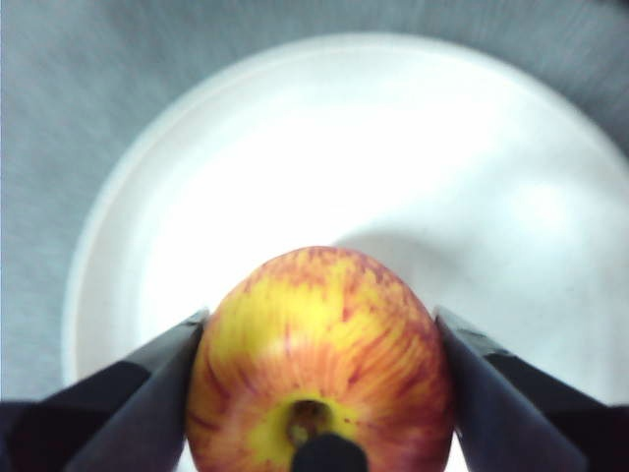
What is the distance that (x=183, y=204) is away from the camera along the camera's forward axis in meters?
0.171

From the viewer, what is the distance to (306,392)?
0.296 feet

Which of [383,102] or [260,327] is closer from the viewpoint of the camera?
[260,327]

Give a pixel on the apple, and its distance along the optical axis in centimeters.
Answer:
[319, 365], 9.0 centimeters

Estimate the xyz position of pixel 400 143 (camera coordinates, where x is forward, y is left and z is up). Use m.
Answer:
(0.161, -0.028, 0.033)

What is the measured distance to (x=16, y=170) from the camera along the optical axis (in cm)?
20.3

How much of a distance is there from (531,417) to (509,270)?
0.080 meters

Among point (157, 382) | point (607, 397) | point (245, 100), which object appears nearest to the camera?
point (157, 382)

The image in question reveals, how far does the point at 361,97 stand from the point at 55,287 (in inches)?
6.06

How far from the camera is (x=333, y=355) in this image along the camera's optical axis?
90mm

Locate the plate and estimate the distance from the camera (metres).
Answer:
(344, 167), 0.168 metres

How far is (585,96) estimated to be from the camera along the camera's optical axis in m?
0.157

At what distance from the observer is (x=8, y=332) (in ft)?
0.653

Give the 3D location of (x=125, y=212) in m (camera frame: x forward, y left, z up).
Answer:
(0.166, 0.073, 0.008)

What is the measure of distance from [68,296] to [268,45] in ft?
0.450

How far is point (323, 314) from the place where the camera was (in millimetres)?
93

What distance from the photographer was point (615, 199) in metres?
0.131

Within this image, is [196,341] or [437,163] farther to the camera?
[437,163]

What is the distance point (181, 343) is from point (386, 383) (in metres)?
0.049
